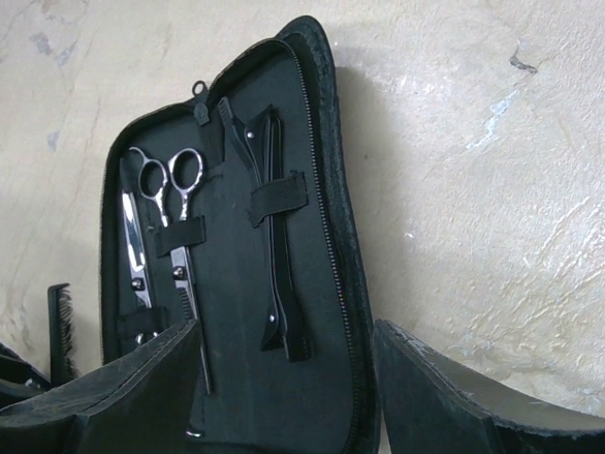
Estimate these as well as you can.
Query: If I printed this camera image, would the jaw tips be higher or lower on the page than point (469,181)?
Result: lower
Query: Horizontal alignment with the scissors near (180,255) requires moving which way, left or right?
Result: left
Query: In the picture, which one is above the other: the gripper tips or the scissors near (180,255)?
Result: the scissors near (180,255)
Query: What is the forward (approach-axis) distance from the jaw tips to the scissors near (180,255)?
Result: 10.0 centimetres
